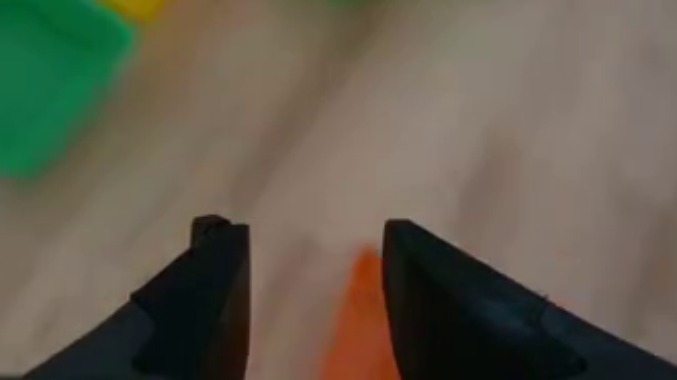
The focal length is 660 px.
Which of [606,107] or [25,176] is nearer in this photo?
[25,176]

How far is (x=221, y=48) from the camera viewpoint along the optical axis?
45.1 cm

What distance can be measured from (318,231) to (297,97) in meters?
0.096

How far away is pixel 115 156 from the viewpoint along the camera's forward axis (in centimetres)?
40.7

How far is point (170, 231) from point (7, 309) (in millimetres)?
102

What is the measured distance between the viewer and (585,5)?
54.5 cm

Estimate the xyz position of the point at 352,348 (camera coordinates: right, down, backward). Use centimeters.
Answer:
(0.7, 9.3, -40.4)

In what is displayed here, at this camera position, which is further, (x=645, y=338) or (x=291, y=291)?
(x=645, y=338)

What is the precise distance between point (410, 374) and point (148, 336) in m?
0.044

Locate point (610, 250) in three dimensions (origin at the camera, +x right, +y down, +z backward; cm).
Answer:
(18.1, 4.0, -47.1)

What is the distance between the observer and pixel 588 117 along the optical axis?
0.505 metres

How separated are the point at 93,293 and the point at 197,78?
157 mm

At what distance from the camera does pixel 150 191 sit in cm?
40.5

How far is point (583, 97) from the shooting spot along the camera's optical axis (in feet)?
1.677

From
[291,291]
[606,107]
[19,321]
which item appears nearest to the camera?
[19,321]

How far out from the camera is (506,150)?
479 millimetres

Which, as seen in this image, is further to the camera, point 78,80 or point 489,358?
point 78,80

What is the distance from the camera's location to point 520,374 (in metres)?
0.067

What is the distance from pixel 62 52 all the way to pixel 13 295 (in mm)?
159

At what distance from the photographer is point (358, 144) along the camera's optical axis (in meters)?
0.452

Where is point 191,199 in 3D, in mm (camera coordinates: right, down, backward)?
(-93, 6, -410)

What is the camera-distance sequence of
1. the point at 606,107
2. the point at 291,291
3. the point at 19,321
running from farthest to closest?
1. the point at 606,107
2. the point at 291,291
3. the point at 19,321

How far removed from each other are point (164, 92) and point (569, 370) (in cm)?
39.8
